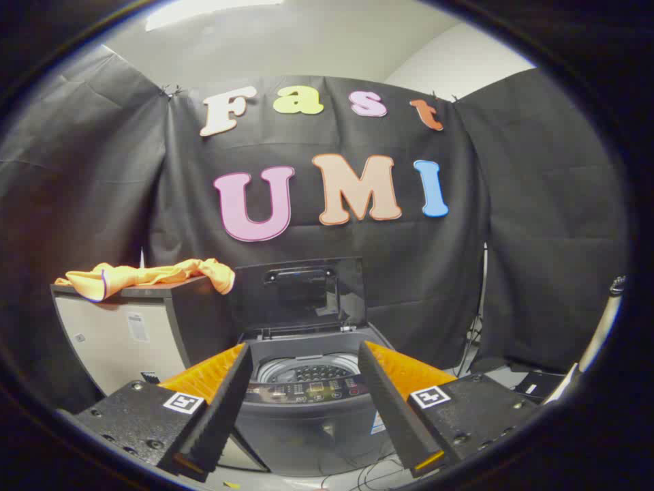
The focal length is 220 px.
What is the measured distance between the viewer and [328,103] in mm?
789

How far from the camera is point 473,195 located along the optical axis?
0.882 metres

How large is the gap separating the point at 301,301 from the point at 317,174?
1.673 feet

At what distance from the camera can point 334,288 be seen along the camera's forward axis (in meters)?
0.569

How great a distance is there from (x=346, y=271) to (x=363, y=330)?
18.6 centimetres

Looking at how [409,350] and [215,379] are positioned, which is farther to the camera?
[409,350]

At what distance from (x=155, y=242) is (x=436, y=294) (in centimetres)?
116.0

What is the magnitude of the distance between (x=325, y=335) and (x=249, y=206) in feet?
1.794

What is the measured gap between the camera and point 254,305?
537 mm

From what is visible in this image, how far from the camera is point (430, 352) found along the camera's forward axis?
874 millimetres

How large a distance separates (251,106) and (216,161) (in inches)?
13.15

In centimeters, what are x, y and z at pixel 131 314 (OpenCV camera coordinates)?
(-30.6, 12.3, 23.4)

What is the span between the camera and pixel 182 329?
258mm

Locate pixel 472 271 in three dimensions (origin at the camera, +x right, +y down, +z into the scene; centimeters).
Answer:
(69.8, 13.2, 89.5)

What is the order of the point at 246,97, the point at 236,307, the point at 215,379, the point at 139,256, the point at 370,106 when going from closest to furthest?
the point at 215,379 < the point at 236,307 < the point at 139,256 < the point at 246,97 < the point at 370,106

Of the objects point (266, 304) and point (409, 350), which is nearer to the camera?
point (266, 304)

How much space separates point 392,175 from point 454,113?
74.7 centimetres

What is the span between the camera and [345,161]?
78.5 cm

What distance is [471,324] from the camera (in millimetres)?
932

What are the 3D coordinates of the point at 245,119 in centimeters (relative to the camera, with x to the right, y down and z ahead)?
(-31.5, -59.7, 73.0)

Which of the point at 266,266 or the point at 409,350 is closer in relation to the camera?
the point at 266,266

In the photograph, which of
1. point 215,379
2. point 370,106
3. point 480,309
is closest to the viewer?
point 215,379

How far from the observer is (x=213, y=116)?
0.702 metres
